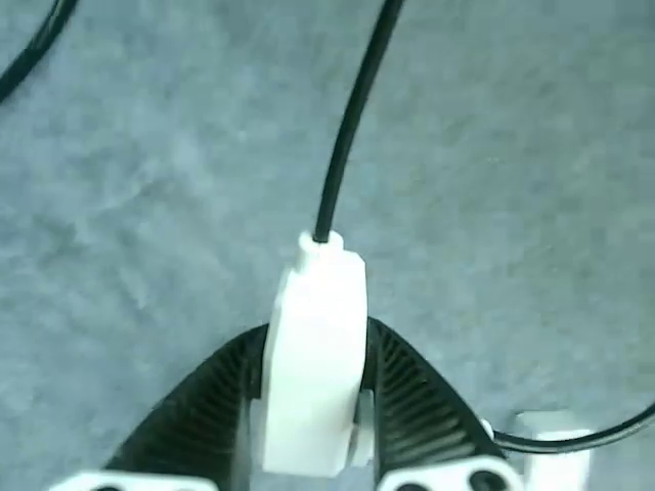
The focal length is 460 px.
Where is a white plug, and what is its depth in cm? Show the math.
Location: (320, 297)
Edge pixels: (265, 347), (365, 359)
Size in pixels = √((365 - 265)² + (359 - 347)²) = 101 px
Real size ≈ 2.4 cm
Distance from the camera = focal length × real size / size in pixels = 460 × 2.4 / 101 = 10.9 cm
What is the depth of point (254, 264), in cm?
17.7
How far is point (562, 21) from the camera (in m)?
0.176
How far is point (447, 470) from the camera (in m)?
0.076
